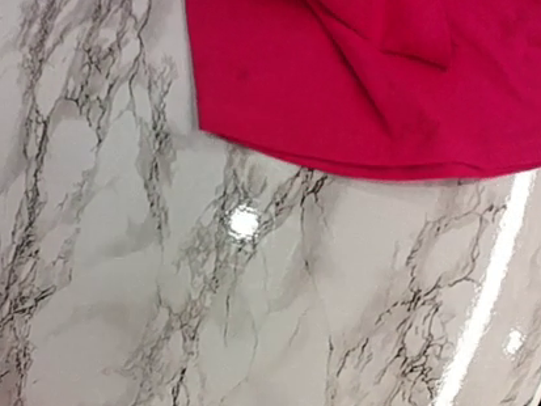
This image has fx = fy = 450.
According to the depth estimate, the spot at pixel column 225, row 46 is 29 cm from the camera.
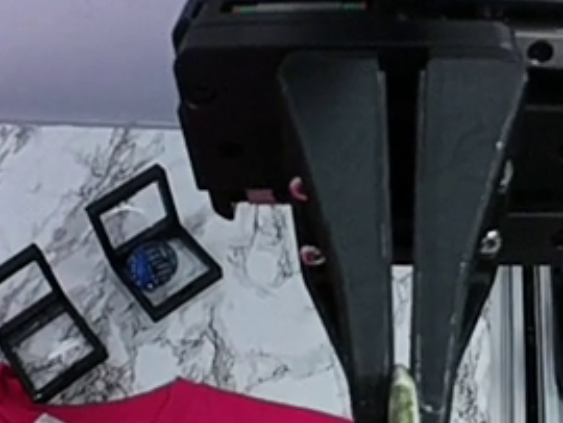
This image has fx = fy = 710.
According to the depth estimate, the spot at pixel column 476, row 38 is 13 cm from the camera.
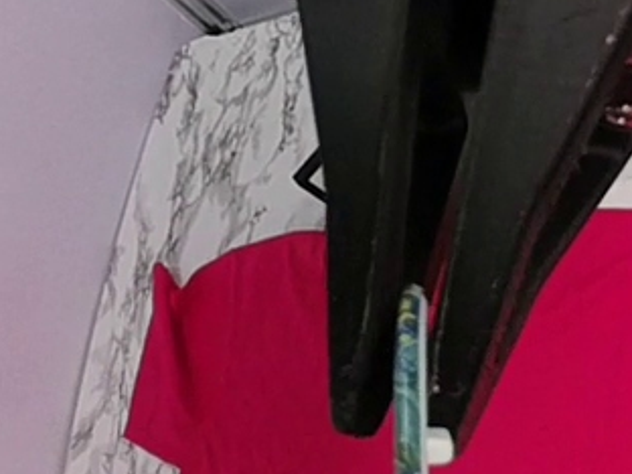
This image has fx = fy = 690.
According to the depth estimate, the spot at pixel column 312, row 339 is 57 cm from the camera.
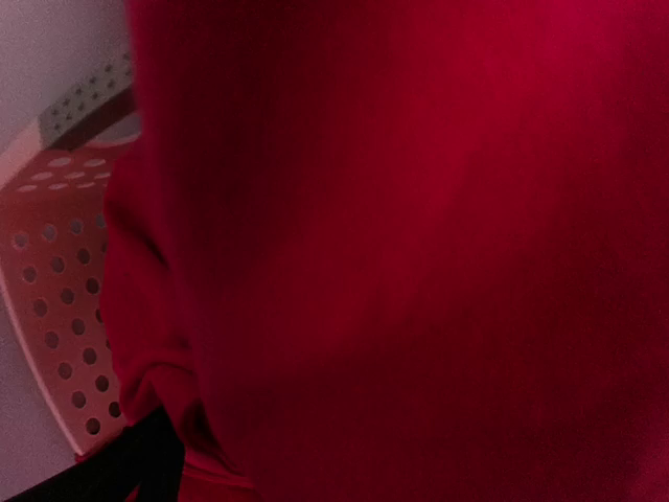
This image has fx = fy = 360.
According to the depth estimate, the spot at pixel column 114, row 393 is 14 cm from the camera.
